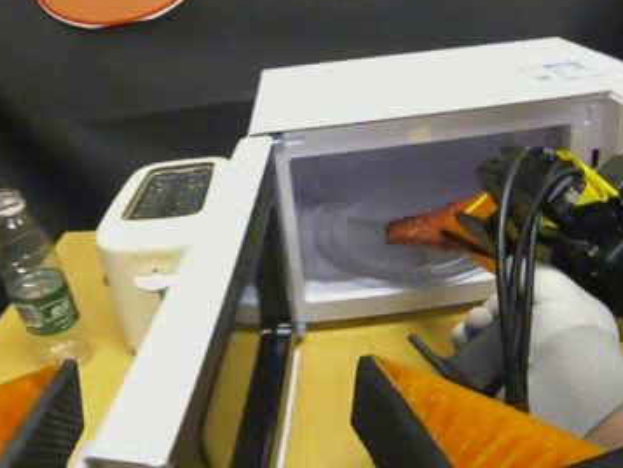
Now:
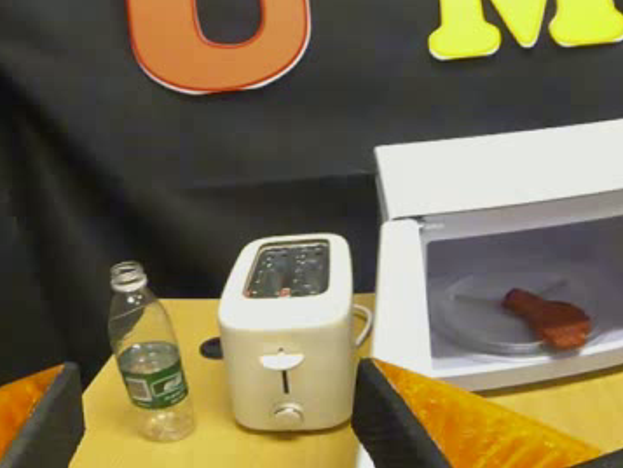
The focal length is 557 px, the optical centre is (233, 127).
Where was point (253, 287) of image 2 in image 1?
[136, 210]
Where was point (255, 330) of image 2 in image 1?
[129, 251]
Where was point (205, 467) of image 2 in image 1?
[100, 394]
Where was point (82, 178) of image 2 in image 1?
out of view
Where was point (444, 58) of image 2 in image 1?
out of view
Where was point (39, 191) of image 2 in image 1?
out of view
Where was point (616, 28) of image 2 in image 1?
out of view
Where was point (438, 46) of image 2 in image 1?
out of view
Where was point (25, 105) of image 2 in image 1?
out of view
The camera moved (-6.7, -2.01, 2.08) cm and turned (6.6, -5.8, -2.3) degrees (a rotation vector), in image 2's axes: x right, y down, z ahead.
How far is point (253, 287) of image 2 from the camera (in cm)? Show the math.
Match in image 1: (136, 210)
Lens distortion: too large to triangulate
Depth by eye ~ 48.5 cm
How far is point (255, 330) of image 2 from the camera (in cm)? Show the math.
Match in image 1: (129, 251)
Lens distortion: too large to triangulate
Depth by eye ~ 42.9 cm
